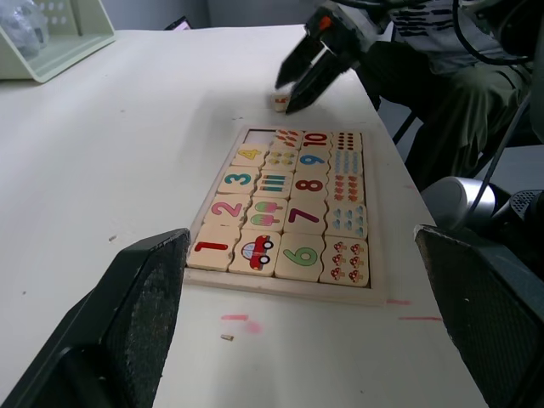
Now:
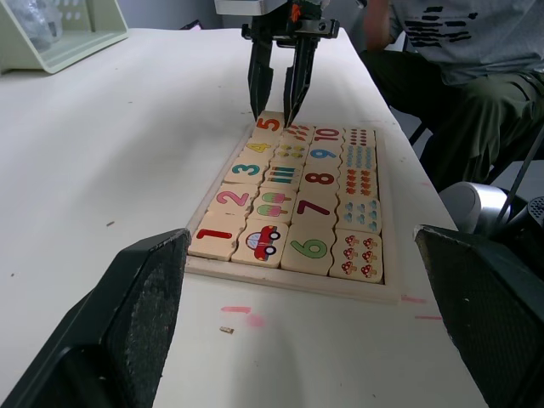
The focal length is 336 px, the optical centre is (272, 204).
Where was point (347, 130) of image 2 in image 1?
[334, 134]
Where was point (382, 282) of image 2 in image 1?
[368, 286]
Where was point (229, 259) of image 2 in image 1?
[227, 270]
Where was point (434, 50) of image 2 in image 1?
[422, 39]
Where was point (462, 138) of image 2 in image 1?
[451, 128]
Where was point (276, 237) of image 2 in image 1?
[269, 246]
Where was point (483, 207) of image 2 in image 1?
[468, 202]
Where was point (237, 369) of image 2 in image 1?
[238, 374]
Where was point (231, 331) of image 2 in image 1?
[231, 338]
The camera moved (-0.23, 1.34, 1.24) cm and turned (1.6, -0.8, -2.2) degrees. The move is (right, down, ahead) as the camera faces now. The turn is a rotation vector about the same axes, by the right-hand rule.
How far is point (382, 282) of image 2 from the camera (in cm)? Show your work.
Match in image 1: (368, 286)
Lens distortion: small
Corrected for the turn = (368, 286) rotated by (-1.6, 0.8, 2.2) degrees = (370, 300)
Shift in y = 300 - 282 = 18 px
Pixels from centre = 300 - 204 = 96 px
Depth = (focal length * move down - pixels from centre * move ahead) / shift = (336 * 1.34 - 96 * 1.24) / 18 = (450.24 - 119.04) / 18 = 331.2 / 18 = 18.4 cm
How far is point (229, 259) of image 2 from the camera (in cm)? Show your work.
Match in image 1: (227, 270)
Lens distortion: small
Corrected for the turn = (227, 270) rotated by (-1.6, 0.8, 2.2) degrees = (229, 278)
Shift in y = 278 - 259 = 19 px
Pixels from centre = 278 - 204 = 74 px
Depth = (focal length * move down - pixels from centre * move ahead) / shift = (336 * 1.34 - 74 * 1.24) / 19 = (450.24 - 91.76) / 19 = 358.48 / 19 = 18.9 cm
